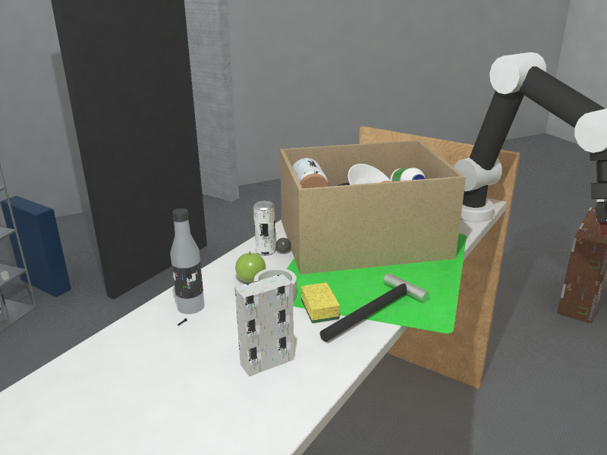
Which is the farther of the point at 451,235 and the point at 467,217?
the point at 467,217

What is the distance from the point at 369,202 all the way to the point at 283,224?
1.168 feet

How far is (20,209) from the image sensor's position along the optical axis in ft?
8.254

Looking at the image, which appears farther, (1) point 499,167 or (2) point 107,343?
(1) point 499,167

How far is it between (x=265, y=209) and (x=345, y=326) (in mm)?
392

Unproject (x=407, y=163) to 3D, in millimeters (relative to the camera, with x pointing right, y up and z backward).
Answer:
(298, 183, -1612)

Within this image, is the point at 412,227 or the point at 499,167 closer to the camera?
the point at 412,227

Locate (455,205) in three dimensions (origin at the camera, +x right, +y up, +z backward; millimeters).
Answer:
(367, 54, -1360)

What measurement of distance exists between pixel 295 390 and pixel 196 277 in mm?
337

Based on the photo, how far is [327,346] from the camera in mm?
1119

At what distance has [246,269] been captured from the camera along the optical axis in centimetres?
129.8

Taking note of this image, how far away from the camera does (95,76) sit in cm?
225.7

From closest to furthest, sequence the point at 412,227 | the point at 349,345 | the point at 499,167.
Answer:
the point at 349,345, the point at 412,227, the point at 499,167

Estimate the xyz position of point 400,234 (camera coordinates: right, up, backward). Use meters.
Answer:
(0.234, -0.017, -1.368)

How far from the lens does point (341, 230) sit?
4.373ft

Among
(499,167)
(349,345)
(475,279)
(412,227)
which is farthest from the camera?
(475,279)

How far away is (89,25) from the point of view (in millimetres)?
2181

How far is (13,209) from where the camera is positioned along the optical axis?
2554 mm

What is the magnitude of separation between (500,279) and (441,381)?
0.851m

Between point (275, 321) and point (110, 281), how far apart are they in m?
1.766

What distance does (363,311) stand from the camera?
1183 millimetres

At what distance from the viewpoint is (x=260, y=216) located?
1.403 meters

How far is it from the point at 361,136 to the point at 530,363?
111.3cm
